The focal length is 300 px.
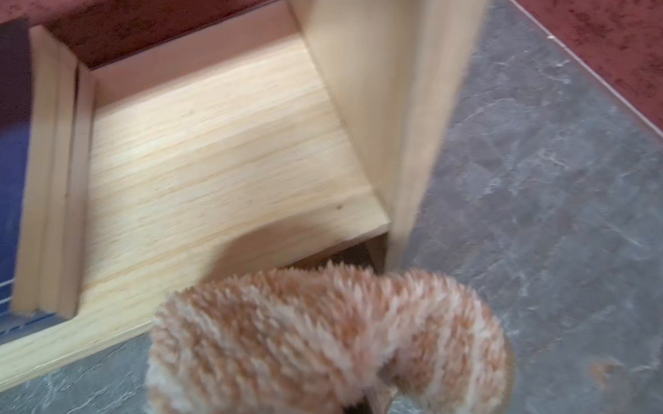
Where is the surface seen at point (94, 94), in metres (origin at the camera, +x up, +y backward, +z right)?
(0.061, -0.166, -0.137)

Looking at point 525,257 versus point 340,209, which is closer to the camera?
point 340,209

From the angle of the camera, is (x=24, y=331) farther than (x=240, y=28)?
No

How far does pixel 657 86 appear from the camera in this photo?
0.30m

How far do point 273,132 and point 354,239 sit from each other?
63mm

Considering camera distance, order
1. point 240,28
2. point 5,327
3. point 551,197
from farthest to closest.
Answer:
point 551,197 > point 240,28 > point 5,327

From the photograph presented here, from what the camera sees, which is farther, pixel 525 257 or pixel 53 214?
pixel 525 257

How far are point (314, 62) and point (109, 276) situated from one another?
134 millimetres

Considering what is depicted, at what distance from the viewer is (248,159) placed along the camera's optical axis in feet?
0.46

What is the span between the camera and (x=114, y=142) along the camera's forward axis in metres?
0.15

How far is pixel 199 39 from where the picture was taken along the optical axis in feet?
0.58

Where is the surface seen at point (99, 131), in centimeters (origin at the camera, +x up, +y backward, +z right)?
(3.8, -15.6, -12.5)

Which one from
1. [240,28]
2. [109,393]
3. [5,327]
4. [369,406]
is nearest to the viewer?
[369,406]

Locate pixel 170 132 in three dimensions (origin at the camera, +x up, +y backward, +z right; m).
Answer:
(0.036, -0.151, -0.083)

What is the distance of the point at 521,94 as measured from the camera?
0.940 feet

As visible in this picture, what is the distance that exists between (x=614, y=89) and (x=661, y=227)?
18.5 cm

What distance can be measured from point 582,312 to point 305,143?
218 millimetres

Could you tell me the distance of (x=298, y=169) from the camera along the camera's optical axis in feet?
0.45

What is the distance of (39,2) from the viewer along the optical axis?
0.32 metres

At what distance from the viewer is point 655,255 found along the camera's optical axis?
0.23 meters

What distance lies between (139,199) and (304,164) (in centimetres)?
7.8

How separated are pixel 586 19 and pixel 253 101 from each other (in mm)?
396

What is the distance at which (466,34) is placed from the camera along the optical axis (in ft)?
0.17
